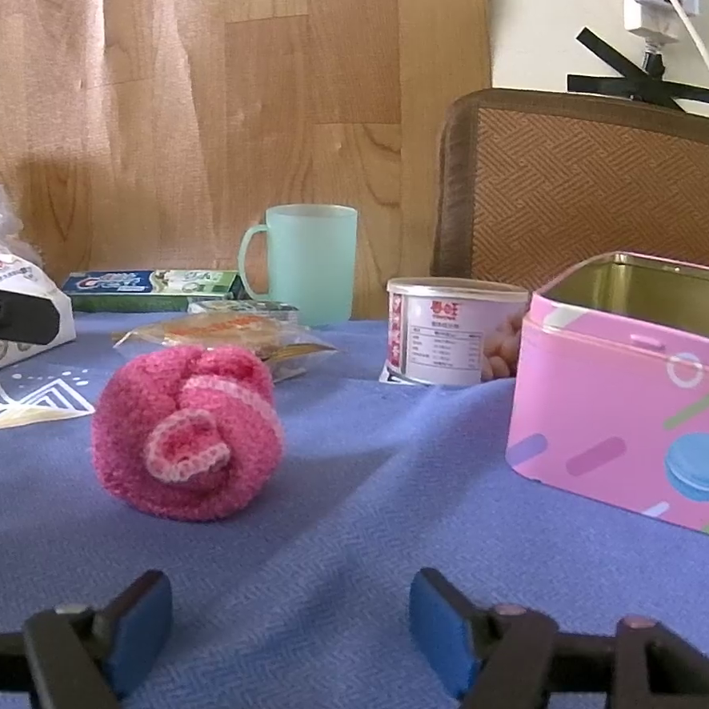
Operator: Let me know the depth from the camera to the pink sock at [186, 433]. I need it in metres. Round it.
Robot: 0.17
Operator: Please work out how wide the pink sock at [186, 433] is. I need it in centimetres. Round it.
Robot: 6
